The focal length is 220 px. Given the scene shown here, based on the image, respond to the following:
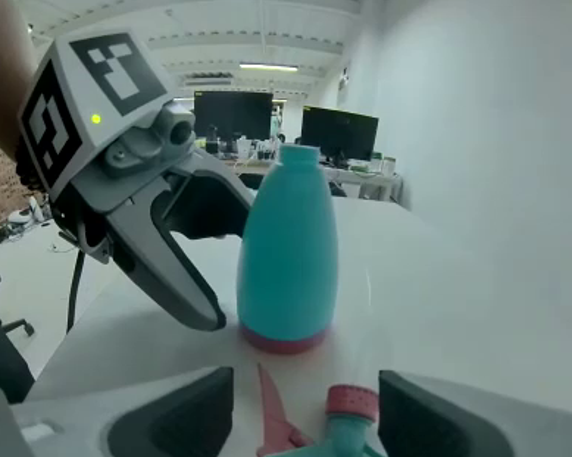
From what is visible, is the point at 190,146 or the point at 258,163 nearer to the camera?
the point at 190,146

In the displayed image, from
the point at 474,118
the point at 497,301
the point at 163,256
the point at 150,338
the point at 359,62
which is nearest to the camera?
the point at 163,256

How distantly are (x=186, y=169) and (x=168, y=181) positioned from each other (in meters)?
0.016

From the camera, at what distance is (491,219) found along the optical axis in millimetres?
874

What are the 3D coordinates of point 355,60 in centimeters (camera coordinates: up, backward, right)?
(206.0, -233.8, 78.7)

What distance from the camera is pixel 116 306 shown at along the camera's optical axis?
18.9 cm

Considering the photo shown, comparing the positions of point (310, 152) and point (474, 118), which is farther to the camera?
point (474, 118)

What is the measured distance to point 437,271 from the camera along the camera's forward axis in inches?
11.91

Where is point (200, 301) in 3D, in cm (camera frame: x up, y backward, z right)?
(-4.0, -11.7, -4.8)

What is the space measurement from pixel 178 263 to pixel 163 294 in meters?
0.019

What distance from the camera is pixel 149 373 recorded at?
0.127 meters

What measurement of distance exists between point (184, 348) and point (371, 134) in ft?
6.140

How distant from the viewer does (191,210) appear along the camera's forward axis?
0.197 metres

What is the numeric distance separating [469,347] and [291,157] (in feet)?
0.775

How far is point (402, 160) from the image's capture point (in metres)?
1.741

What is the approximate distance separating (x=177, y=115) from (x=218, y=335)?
0.167 meters

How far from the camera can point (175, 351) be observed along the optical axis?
149mm

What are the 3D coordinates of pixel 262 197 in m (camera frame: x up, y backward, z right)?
(0.019, -0.139, -0.015)

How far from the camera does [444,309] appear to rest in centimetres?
21.2

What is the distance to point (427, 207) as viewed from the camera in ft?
4.638

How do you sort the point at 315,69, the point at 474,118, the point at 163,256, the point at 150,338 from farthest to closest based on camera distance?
the point at 315,69, the point at 474,118, the point at 150,338, the point at 163,256

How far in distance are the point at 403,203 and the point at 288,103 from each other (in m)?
4.225

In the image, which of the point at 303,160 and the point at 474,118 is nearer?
the point at 303,160
